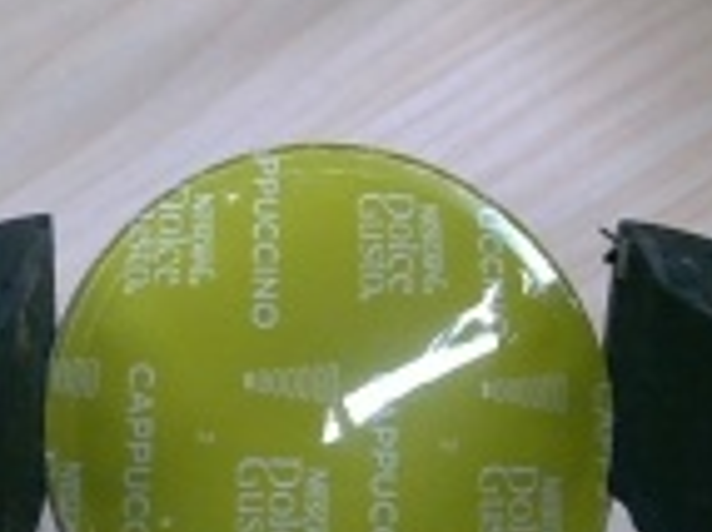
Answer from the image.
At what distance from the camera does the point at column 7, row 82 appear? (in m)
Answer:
0.218 meters
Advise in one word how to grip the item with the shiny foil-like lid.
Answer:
Gently
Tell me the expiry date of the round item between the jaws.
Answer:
I can't tell its expiry date from this photo.
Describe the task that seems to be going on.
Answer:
The gripper seems to be picking up or holding a coffee capsule.
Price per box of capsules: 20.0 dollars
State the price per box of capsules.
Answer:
20.0 dollars
